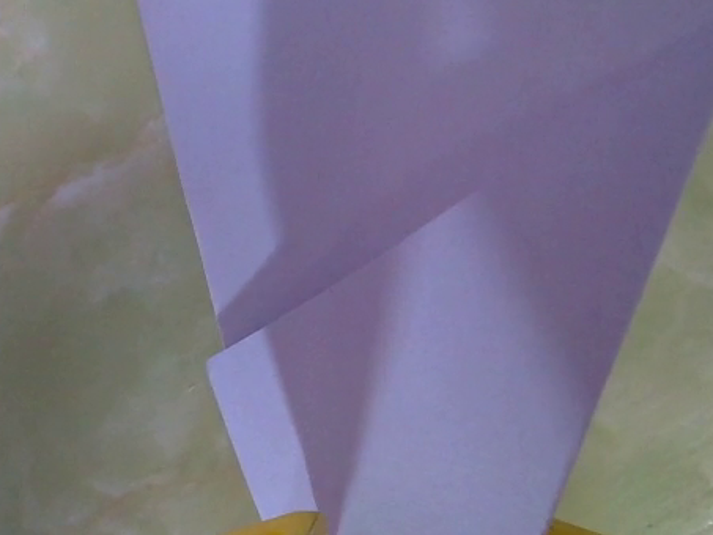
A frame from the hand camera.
Query: i need the depth for the spot at (499, 81)
(in cm) Answer in a sentence.
Result: I'd estimate 11.3cm.
Query: Depth estimate for the spot at (690, 466), please. (in cm) Answer in a sentence.
Result: The spot at (690, 466) sits about 10.0cm away.
Query: Quick one: depth of the spot at (315, 444) (cm)? Tell me briefly.
Result: Estimated at 10.6cm.
Query: Relative to the camera, is the spot at (74, 447) farther off than the spot at (660, 422)? (yes/no)
Result: Yes
Query: camera to the spot at (175, 159) distance pls
(in cm) Tell me briefly.
Result: About 13.1cm from the camera.
